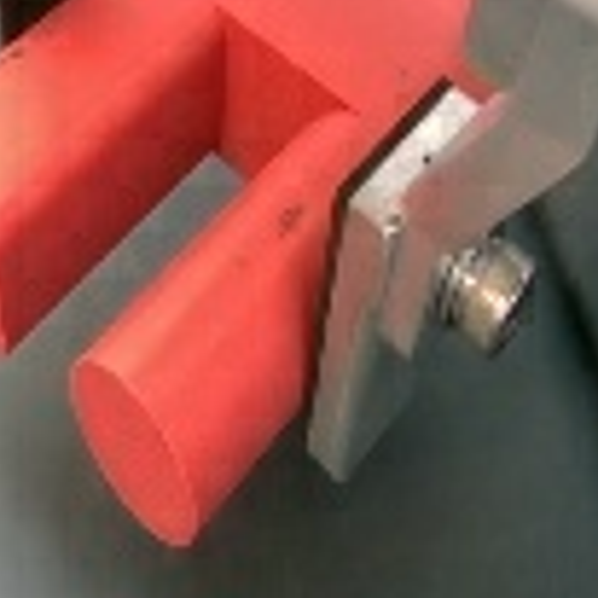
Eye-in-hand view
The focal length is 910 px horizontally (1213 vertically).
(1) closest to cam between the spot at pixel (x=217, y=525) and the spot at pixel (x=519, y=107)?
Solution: The spot at pixel (x=519, y=107)
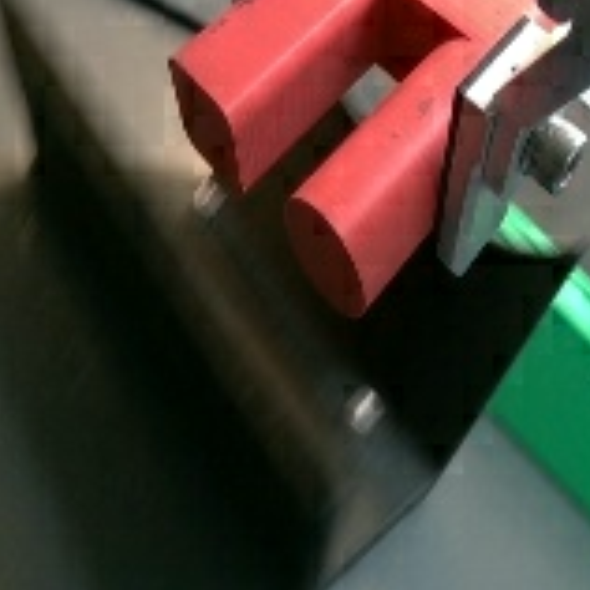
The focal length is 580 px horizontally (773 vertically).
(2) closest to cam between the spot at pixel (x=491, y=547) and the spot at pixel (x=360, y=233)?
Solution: The spot at pixel (x=360, y=233)
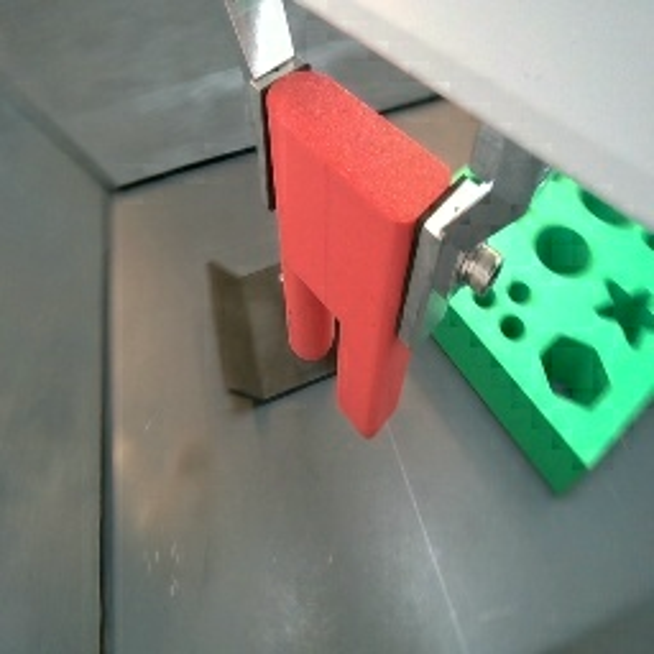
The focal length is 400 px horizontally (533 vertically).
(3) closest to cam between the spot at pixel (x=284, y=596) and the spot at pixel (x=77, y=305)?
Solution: The spot at pixel (x=284, y=596)
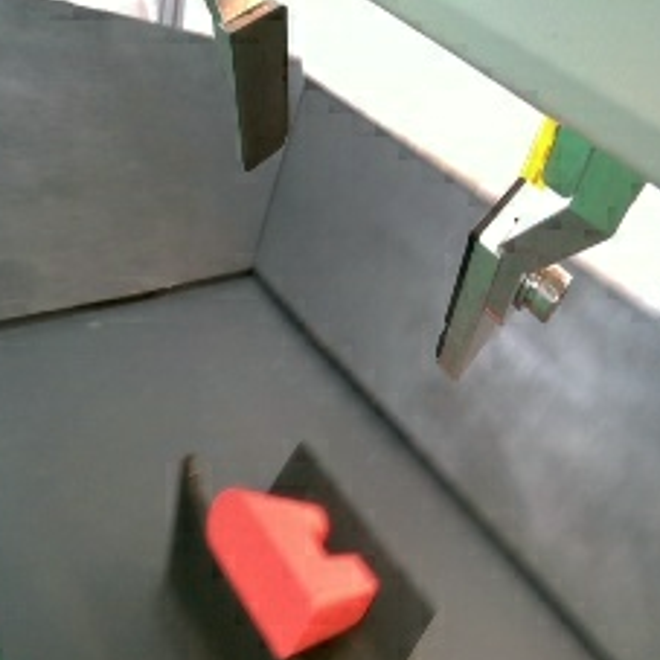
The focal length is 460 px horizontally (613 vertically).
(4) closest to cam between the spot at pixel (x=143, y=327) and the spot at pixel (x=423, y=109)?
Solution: The spot at pixel (x=143, y=327)
